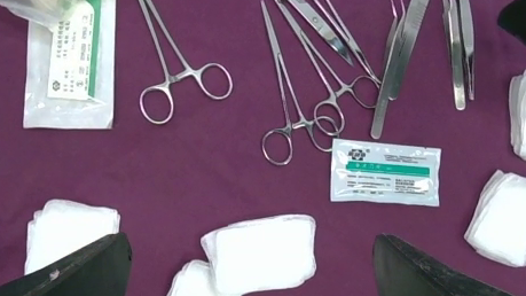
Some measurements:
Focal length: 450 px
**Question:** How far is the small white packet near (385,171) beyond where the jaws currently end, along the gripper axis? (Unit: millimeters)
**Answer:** Looks like 158 millimeters.

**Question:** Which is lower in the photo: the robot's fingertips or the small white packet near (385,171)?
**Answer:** In the photo, the robot's fingertips appear lower than the small white packet near (385,171).

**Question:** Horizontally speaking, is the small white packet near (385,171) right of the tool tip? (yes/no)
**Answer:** yes

